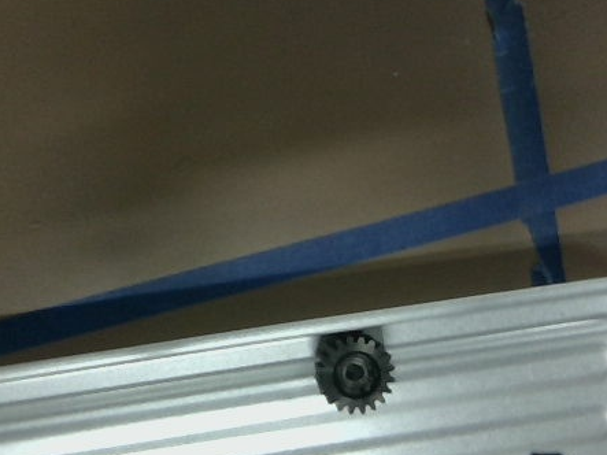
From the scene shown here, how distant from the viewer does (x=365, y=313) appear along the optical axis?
17.4 centimetres

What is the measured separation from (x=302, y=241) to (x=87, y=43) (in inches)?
3.03

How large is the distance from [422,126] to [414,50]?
0.067ft

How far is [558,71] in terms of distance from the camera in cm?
17.6

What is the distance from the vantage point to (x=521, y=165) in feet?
0.588

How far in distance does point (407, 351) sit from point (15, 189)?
11.7cm

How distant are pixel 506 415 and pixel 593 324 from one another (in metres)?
0.037

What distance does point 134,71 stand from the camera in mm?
166

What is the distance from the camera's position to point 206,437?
0.183 m

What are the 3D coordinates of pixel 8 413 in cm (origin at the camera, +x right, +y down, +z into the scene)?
(-8.3, 5.3, 17.7)

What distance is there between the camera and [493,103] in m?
0.176

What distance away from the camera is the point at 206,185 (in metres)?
0.173

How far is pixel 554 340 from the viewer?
188 millimetres

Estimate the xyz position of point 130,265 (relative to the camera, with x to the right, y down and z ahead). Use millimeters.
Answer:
(-48, 10, 175)

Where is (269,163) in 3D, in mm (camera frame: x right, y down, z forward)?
(-9, -17, 173)

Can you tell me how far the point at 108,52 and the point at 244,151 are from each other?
0.043 metres

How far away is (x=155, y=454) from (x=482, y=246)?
0.112 m

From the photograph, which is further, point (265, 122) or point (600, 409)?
point (600, 409)

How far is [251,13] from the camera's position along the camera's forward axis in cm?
16.6

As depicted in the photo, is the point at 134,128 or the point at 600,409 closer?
the point at 134,128
